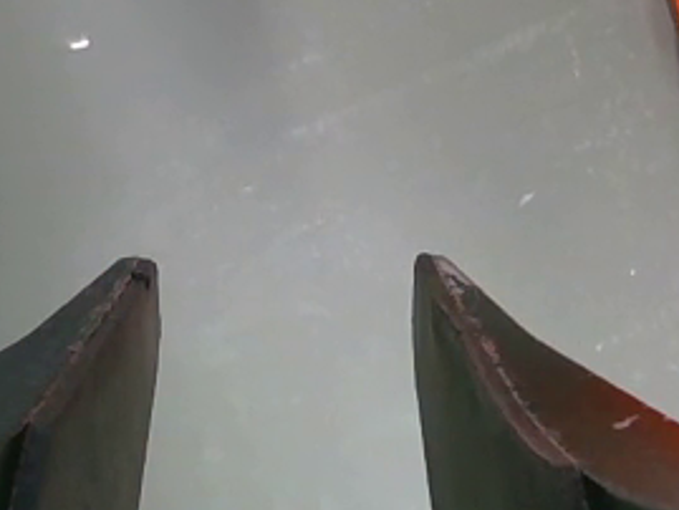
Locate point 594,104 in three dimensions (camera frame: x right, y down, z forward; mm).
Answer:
(65, -39, 255)

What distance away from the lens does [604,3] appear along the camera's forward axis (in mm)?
246

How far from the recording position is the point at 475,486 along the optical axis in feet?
0.348

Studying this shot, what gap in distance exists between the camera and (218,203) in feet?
0.792

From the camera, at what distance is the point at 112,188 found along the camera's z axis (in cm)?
23.3

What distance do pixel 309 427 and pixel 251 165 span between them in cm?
7.6

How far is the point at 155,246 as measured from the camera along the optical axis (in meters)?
0.242

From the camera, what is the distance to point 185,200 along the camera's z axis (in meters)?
0.239

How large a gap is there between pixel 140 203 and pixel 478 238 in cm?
8.8

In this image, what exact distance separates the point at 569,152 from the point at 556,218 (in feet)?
0.059

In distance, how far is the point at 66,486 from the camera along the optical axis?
0.092 metres

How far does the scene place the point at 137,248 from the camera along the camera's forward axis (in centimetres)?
24.1

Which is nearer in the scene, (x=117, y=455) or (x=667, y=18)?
(x=117, y=455)

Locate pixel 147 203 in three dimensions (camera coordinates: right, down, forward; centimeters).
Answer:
(-4.7, -1.3, 23.7)

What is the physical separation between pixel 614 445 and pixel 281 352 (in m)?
0.181

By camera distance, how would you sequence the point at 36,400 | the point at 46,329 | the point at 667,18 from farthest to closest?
the point at 667,18, the point at 46,329, the point at 36,400

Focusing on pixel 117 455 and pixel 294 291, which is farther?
pixel 294 291

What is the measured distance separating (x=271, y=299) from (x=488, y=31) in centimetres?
8.6

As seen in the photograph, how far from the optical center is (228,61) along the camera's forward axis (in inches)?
9.00

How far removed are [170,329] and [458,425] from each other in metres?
0.146

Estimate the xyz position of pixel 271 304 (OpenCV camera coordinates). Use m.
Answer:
(-0.018, 0.012, 0.255)

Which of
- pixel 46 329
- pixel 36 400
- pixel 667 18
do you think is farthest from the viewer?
pixel 667 18
